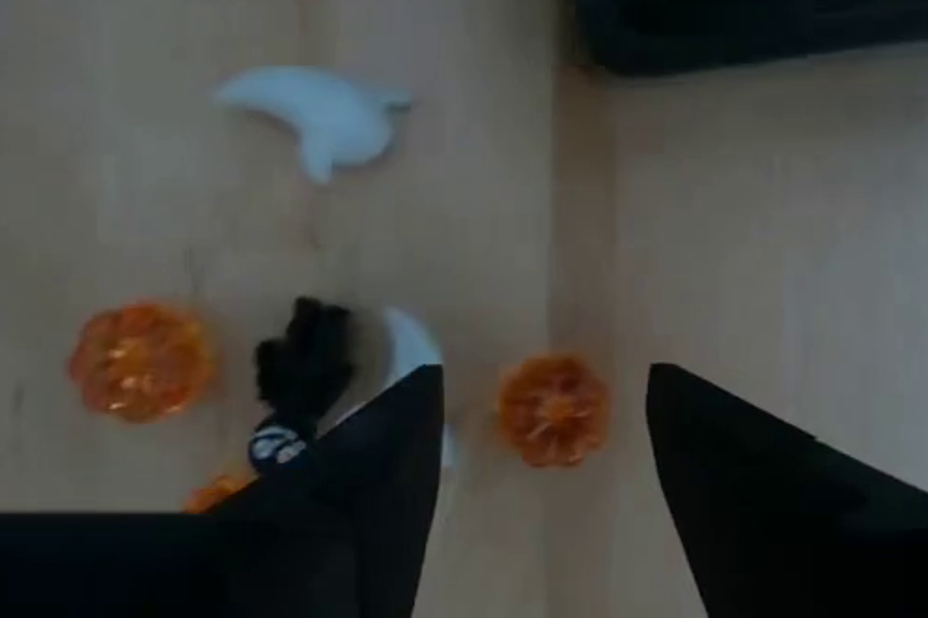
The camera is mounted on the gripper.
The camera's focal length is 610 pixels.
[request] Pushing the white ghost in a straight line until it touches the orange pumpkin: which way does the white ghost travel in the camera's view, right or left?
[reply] right
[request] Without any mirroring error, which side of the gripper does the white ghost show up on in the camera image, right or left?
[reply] left
